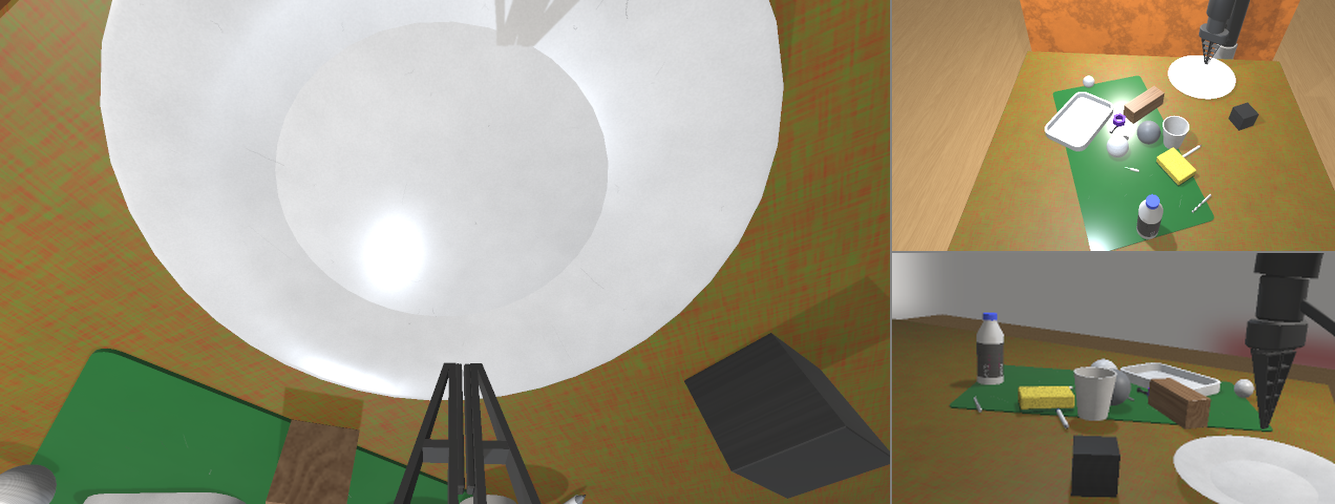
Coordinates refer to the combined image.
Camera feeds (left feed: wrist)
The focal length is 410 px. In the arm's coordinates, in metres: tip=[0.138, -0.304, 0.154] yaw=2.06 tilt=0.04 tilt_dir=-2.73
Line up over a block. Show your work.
Block: at (784, 420)
Going straight down, the gripper lands at: (457, 219)
Error right in the picture ~ 0.171 m
Error up in the picture ~ -0.092 m
Picture right, in the arm's axes = (cos(yaw), sin(yaw)) = (cos(2.06), sin(2.06)) = (-0.470, 0.883)
Picture up, in the arm's axes = (-sin(yaw), cos(yaw)) = (-0.883, -0.470)
Move = error right * picture right + error up * picture up = 0.171 * (-0.470, 0.883) + (-0.092) * (-0.883, -0.470) = (0.001, 0.194) m
New position = tip + move = (0.138, -0.304) + (0.001, 0.194) = (0.139, -0.110) m
Length of the move = sqrt(0.001**2 + 0.194**2) = 0.194 m
Already lined up (within 0.02 m)? 0.194 >= 0.02, so no
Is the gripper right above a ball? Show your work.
Ball: at (27, 486)
Going straight down, the gripper lands at: (457, 219)
Error right in the picture ~ -0.317 m
Error up in the picture ~ -0.239 m
Picture right, in the arm's axes = (cos(yaw), sin(yaw)) = (cos(2.06), sin(2.06)) = (-0.470, 0.883)
Picture up, in the arm's axes = (-sin(yaw), cos(yaw)) = (-0.883, -0.470)
Move = error right * picture right + error up * picture up = -0.317 * (-0.470, 0.883) + (-0.239) * (-0.883, -0.470) = (0.360, -0.168) m
New position = tip + move = (0.138, -0.304) + (0.360, -0.168) = (0.498, -0.472) m
Length of the move = sqrt(0.360**2 + (-0.168)**2) = 0.397 m
Lined up (within 0.02 m)? 0.397 >= 0.02, so no
